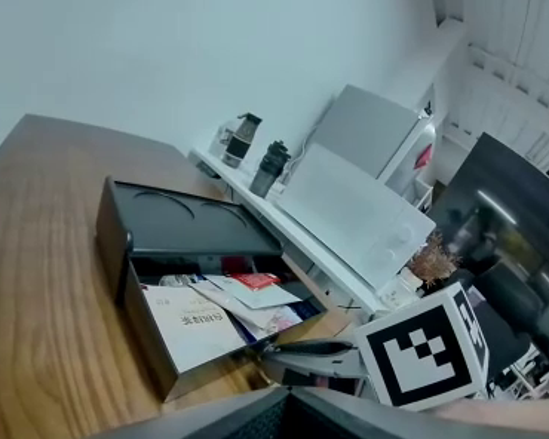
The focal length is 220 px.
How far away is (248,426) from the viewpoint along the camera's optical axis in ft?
0.183

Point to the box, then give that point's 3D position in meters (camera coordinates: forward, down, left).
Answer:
[183, 227], at (0.264, 0.007, 0.110)

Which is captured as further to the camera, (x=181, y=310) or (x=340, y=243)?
(x=340, y=243)

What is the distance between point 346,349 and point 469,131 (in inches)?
164.72

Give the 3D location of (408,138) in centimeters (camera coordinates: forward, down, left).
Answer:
(102.4, -42.7, -64.7)

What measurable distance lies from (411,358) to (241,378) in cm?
17.1

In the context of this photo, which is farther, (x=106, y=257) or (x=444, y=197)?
(x=444, y=197)

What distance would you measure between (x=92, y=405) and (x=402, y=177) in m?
1.422

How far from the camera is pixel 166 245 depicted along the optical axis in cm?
21.8

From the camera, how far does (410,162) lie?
1.112 m

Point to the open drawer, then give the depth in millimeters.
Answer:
[199,325], 191 millimeters

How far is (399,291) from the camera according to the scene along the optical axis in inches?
19.59

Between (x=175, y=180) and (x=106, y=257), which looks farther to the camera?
(x=175, y=180)

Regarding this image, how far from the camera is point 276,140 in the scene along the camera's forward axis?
130.7cm

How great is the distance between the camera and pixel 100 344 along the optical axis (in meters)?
0.150

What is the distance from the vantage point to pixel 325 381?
140 mm

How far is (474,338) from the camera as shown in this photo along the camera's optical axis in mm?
94

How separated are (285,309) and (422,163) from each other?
4.497 ft

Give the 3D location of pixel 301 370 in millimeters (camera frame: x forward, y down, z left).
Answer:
(156, 123, -22)
